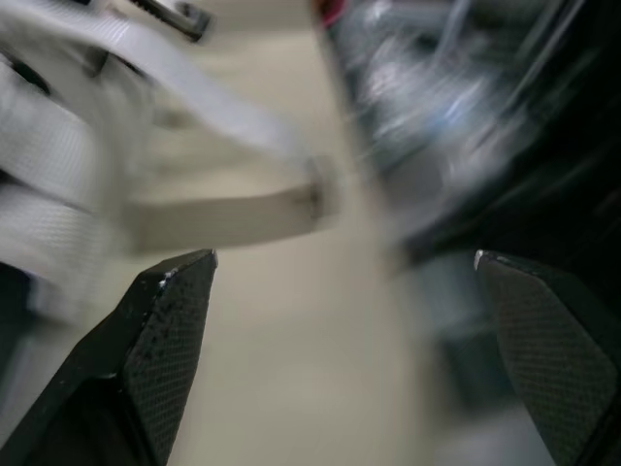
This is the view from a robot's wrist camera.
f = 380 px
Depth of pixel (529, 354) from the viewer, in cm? Approximately 7.7 cm
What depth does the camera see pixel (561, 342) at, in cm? Approximately 6.8 cm
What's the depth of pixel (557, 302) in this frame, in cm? Approximately 6.9 cm
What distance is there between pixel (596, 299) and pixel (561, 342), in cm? Approximately 1.1 cm
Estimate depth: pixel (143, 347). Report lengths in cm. Approximately 6.1 cm
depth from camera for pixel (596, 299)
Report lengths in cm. Approximately 6.9 cm
